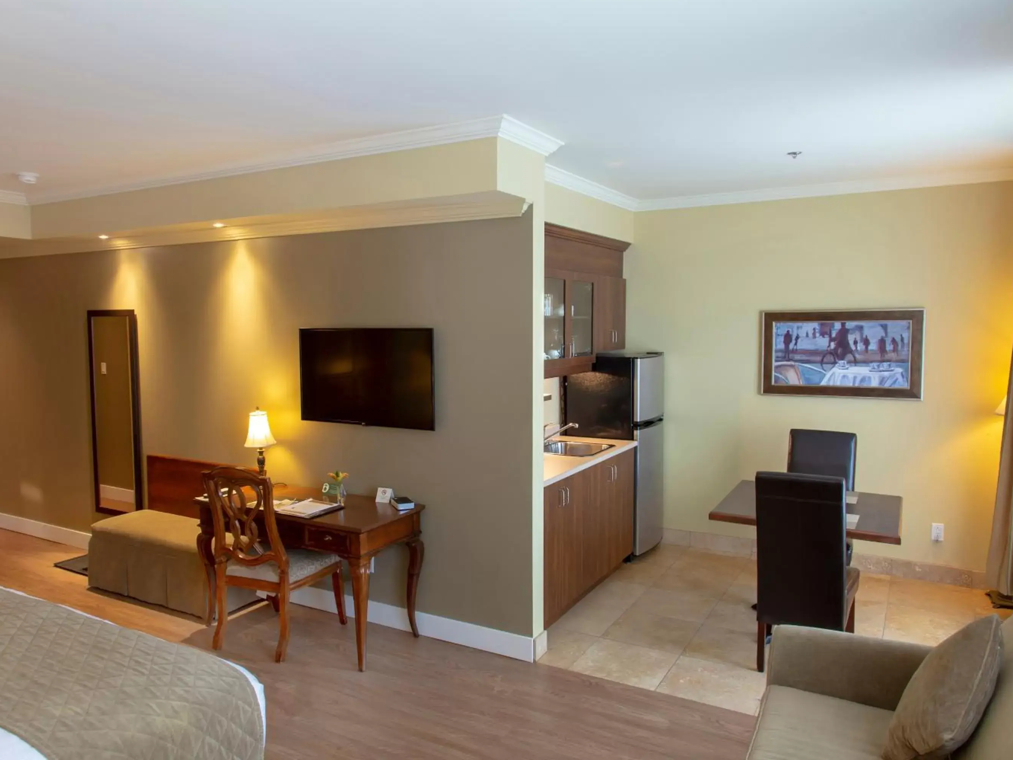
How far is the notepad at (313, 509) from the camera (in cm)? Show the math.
Edges: (275, 507), (342, 507)
Physical span: about 34.5 cm
Span in the image = 342 - 275 = 67 px
Focal length: about 730 px
Distance = focal length * physical span / span in the image = 730 * 34.5 / 67 = 375.9 cm
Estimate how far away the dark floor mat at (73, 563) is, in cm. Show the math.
Edges: (53, 564), (88, 566)
Physical span: about 24.4 cm
Span in the image = sqrt((88 - 53)^2 + (566 - 564)^2) = 35 px
Distance = focal length * physical span / span in the image = 730 * 24.4 / 35 = 508.9 cm
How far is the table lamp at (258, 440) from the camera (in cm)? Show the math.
Edges: (266, 412), (258, 468)
Physical span: about 32.9 cm
Span in the image = sqrt((266 - 258)^2 + (468 - 412)^2) = 57 px
Distance = focal length * physical span / span in the image = 730 * 32.9 / 57 = 421.4 cm
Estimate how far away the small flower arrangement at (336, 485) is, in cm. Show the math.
Edges: (338, 470), (331, 502)
Physical span: about 17.5 cm
Span in the image = sqrt((338 - 331)^2 + (502 - 470)^2) = 33 px
Distance = focal length * physical span / span in the image = 730 * 17.5 / 33 = 387.1 cm
